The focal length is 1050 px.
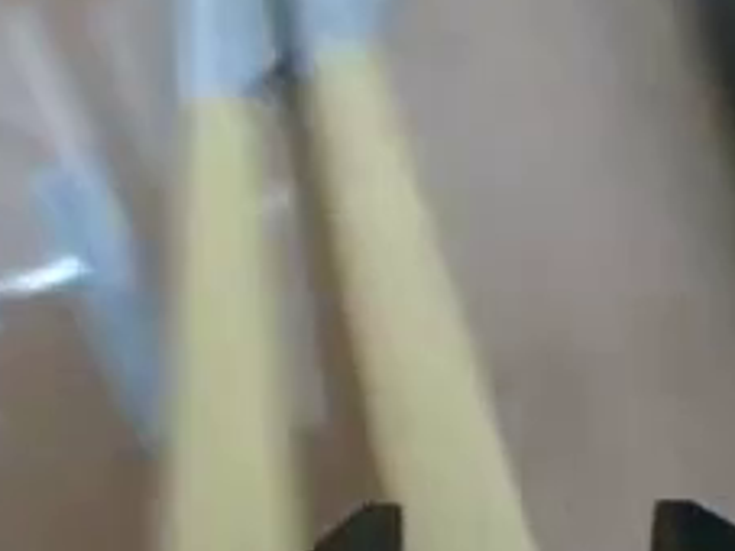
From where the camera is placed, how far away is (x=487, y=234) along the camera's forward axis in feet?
0.557

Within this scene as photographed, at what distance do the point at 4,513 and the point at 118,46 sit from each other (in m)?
0.070

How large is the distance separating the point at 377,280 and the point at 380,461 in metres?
0.027

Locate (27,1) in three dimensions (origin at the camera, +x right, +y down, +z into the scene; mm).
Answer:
(-49, -39, 159)

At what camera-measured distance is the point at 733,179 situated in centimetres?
18.7

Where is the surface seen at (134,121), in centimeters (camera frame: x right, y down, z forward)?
(-3.4, -2.3, 16.1)

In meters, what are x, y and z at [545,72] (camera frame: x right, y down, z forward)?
(0.030, -0.033, 0.177)

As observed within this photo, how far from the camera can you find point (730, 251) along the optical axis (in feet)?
0.609

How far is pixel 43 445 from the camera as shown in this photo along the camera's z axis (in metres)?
0.153

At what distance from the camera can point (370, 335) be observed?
159 mm

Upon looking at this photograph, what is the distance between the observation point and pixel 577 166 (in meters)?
0.177

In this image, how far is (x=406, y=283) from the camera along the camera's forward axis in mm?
162

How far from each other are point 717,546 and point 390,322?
7.8 centimetres

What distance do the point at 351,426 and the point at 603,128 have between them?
0.225 feet

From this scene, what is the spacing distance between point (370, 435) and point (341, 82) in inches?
2.12

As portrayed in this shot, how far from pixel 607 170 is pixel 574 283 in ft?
0.069

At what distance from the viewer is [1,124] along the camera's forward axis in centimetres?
15.6

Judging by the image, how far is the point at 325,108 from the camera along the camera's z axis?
0.162 meters
